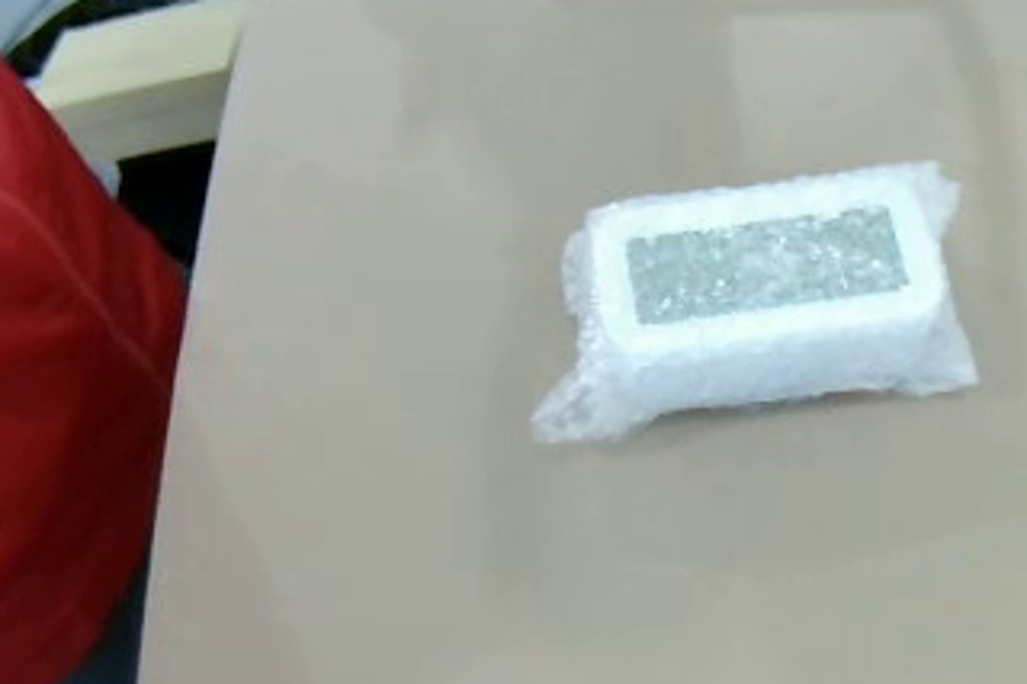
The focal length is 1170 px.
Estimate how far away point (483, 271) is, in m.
0.529
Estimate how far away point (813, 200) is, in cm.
46.2
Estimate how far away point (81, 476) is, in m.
0.616
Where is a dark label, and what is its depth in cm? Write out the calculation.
Pixel: (768, 300)
Edge pixels: (634, 282), (897, 245)
Size in pixels = √((897 − 634)² + (282 − 245)²) = 266 px
Physical size ≈ 10.8 cm
Distance = focal length × physical size / size in pixels = 1170 × 10.8 / 266 = 47.5 cm
